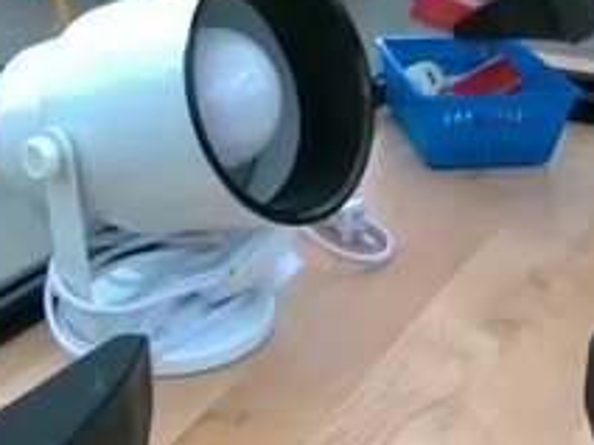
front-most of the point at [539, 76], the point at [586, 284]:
the point at [586, 284]
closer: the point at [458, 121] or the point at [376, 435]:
the point at [376, 435]
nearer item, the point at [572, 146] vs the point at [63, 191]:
the point at [63, 191]
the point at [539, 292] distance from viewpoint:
48.5 cm
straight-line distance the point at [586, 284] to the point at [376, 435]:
17.5 cm
